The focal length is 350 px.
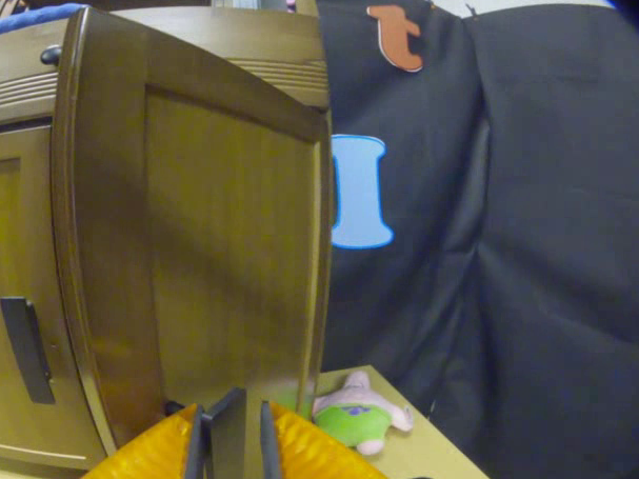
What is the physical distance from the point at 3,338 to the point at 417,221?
0.95 metres

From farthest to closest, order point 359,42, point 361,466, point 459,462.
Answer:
point 359,42 → point 459,462 → point 361,466

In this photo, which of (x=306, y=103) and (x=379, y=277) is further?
(x=379, y=277)

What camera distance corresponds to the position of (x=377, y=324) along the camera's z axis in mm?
955

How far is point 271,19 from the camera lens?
30.3 centimetres

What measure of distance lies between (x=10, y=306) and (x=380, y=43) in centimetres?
108.2

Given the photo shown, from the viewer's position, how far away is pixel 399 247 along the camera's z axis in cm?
92.6

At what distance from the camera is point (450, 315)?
1.05 meters

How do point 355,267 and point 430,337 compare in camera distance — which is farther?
point 430,337

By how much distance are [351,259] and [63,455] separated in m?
0.79

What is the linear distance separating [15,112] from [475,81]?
1.19 metres

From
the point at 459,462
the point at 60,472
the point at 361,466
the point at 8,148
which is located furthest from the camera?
the point at 459,462

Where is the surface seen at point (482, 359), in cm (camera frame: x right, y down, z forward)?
(58.4, 42.7, 99.1)

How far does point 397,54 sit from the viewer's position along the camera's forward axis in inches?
33.93

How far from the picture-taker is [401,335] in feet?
3.27

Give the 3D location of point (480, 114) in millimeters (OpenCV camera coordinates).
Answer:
(550, -455, 941)

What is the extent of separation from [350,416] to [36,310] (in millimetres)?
554

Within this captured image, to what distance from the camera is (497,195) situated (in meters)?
0.94

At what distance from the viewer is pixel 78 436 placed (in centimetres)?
26.9

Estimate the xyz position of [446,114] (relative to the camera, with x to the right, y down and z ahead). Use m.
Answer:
(0.410, -0.426, 0.918)

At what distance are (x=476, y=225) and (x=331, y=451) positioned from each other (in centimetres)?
103.6

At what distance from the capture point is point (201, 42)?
27.5cm

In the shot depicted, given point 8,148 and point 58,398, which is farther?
point 58,398
